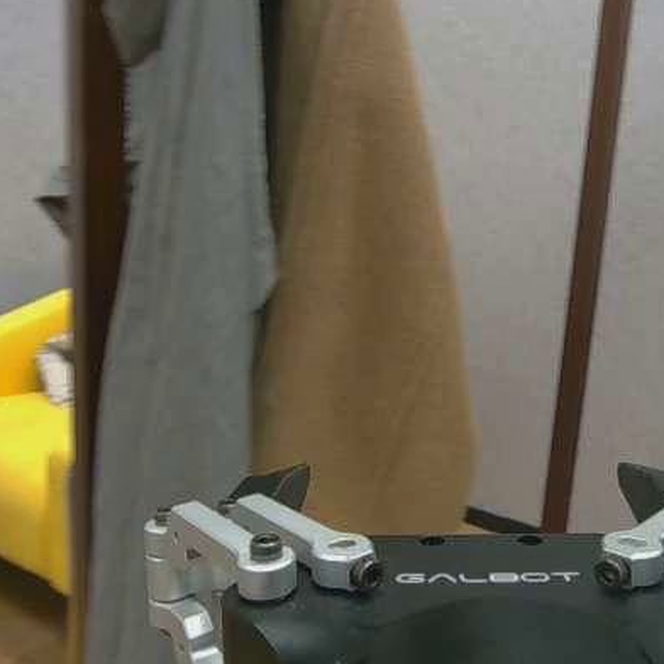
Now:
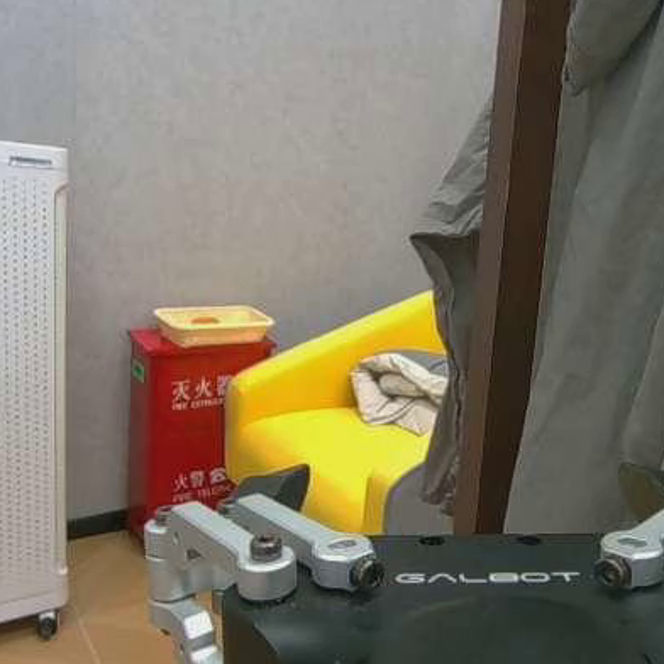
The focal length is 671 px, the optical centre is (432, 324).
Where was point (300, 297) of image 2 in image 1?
out of view
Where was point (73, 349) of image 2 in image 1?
out of view
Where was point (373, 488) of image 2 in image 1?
[53, 468]
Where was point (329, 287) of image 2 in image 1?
[7, 264]
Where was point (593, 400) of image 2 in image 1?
[148, 330]
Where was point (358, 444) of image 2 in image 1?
[43, 427]
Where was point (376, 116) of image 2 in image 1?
[50, 77]
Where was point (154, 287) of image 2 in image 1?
out of view
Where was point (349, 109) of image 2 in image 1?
[15, 68]
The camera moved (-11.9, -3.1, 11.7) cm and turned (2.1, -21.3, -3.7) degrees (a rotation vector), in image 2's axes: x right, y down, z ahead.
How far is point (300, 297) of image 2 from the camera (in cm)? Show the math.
In image 1: out of view, so can't triangulate
Depth ≈ 215.8 cm
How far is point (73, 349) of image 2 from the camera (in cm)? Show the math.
In image 1: out of view, so can't triangulate
Depth ≈ 179.3 cm
